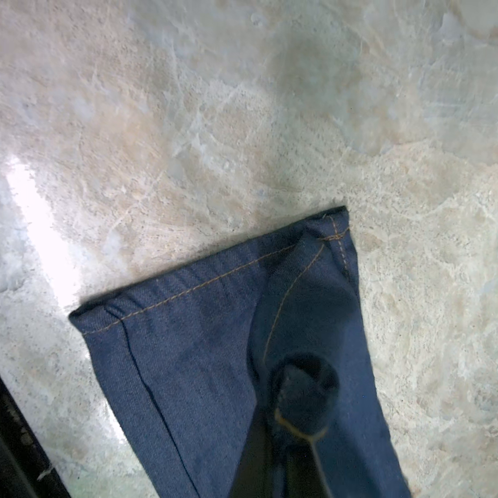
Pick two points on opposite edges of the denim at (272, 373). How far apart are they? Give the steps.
Real span ≈ 17.5 cm
Edge pixels: (112, 409), (368, 353)
Span in pixels = √((368 − 112)² + (409 − 353)²) = 262 px
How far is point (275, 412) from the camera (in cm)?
8.2
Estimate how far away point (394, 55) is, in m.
0.16
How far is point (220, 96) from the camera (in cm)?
13.6
